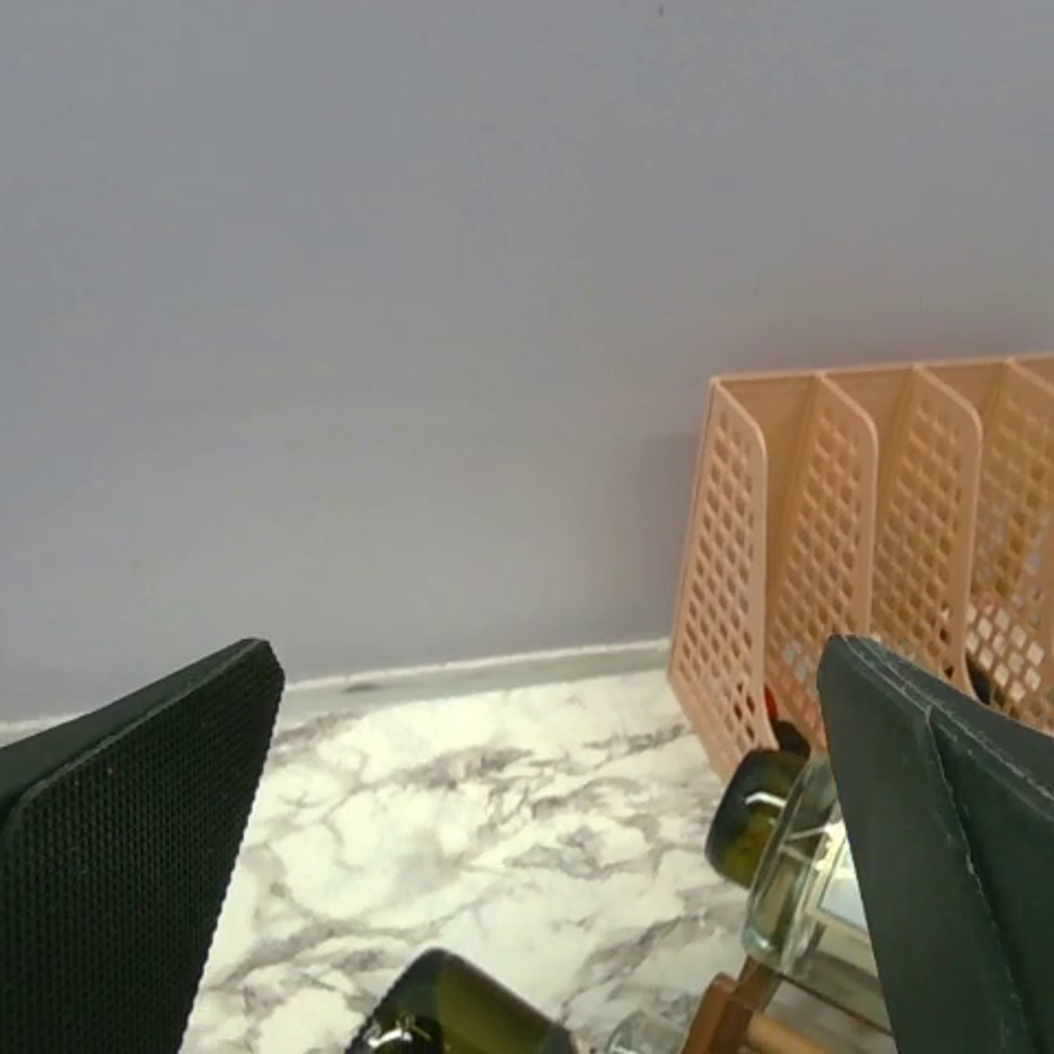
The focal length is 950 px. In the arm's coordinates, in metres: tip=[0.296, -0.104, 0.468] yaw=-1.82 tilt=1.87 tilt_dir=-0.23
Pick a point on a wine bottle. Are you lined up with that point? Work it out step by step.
Wine bottle: pixel (451, 1011)
Where the gripper would land, going straight down: below the picture
Gap right in the picture ≈ -0.022 m
Gap up in the picture ≈ 0.054 m
Picture right, in the arm's axes = (cos(yaw), sin(yaw)) = (cos(-1.82), sin(-1.82)) = (-0.247, -0.969)
Picture up, in the arm's axes = (-sin(yaw), cos(yaw)) = (0.969, -0.247)
Move = gap right · picture right + gap up · picture up = -0.022 · (-0.247, -0.969) + 0.054 · (0.969, -0.247) = (0.058, 0.008) m
New position = tip + move = (0.296, -0.104) + (0.058, 0.008) = (0.354, -0.096) m
Distance to move = √(0.058² + 0.008²) = 0.059 m
Lined up (within 0.02 m)? 0.059 ≥ 0.02, so no
